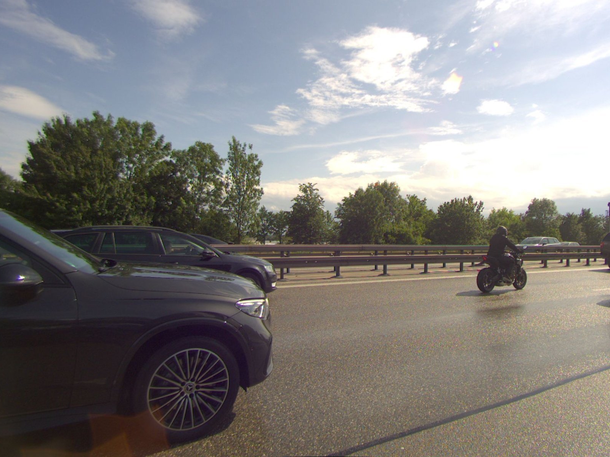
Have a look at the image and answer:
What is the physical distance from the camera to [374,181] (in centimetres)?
5159

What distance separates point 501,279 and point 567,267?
9.11 meters

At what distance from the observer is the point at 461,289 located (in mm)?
9327

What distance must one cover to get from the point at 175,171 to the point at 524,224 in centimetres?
5492

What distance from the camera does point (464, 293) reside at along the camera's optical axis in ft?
26.8

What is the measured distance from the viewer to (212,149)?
128 feet

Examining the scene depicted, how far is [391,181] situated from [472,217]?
11.6m

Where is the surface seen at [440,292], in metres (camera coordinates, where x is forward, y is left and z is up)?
(9.02, -3.35, -1.52)

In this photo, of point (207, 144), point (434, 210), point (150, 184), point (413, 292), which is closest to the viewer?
point (413, 292)

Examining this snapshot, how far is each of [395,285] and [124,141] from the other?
1212 inches

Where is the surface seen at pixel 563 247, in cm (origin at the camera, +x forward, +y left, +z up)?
(1868, -1344, -96)

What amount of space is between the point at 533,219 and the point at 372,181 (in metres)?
33.0

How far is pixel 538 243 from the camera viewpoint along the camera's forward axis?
67.9ft

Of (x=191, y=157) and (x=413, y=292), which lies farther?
(x=191, y=157)

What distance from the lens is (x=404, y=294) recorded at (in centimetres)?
838

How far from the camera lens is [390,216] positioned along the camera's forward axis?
5228cm

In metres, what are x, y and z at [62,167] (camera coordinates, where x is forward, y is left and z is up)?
(29.37, 18.10, 4.36)

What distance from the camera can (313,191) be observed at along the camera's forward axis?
5250cm

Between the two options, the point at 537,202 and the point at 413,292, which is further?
the point at 537,202

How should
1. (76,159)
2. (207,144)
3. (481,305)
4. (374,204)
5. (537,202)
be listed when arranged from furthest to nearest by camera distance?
(537,202)
(374,204)
(207,144)
(76,159)
(481,305)

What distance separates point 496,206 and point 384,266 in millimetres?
69530

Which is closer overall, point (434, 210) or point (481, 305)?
point (481, 305)

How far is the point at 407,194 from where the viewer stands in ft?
213
